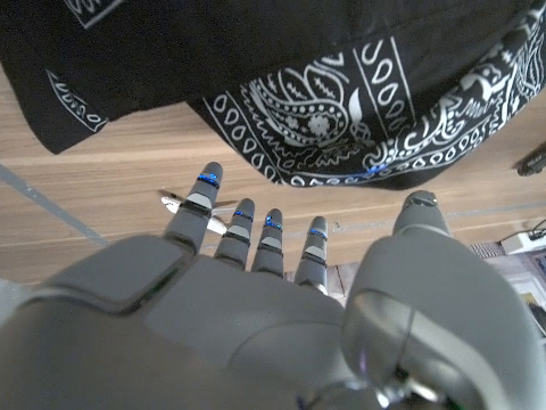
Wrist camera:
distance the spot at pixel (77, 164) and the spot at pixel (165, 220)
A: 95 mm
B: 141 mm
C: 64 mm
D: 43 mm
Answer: B
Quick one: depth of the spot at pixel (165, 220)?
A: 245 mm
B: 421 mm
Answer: B
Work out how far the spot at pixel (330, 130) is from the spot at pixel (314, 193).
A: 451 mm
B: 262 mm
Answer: B
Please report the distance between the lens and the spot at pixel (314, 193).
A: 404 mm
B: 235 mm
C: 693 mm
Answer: A
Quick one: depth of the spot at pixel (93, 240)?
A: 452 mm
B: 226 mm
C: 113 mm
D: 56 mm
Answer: A
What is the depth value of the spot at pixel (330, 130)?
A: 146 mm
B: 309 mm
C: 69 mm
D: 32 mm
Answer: A
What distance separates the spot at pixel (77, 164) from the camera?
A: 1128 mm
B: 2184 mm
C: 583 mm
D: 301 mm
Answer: D
